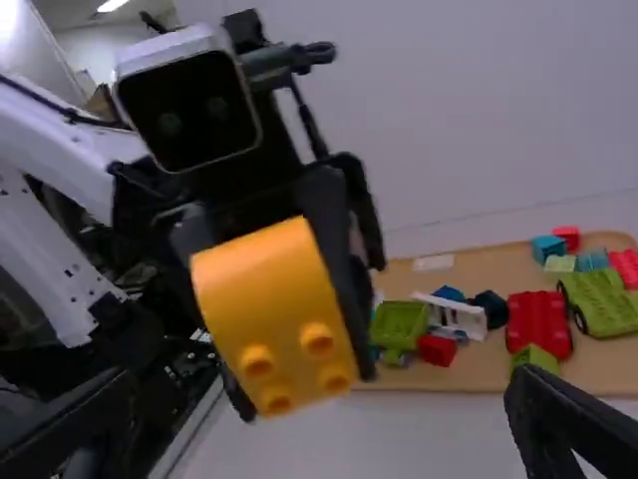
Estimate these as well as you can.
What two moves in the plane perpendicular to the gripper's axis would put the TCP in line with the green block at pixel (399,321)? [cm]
9.6 cm to the right / 22.7 cm down.
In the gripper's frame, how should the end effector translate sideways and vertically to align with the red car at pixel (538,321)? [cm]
23.3 cm to the right / 18.4 cm down.
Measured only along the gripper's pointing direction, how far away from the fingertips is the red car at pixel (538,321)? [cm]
27.0 cm.
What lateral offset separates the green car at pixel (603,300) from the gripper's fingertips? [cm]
30.2 cm to the right.
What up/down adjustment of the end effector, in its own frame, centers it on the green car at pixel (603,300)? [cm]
16.3 cm down.
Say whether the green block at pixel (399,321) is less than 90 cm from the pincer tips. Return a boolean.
True
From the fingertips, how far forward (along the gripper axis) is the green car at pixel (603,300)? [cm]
27.8 cm.
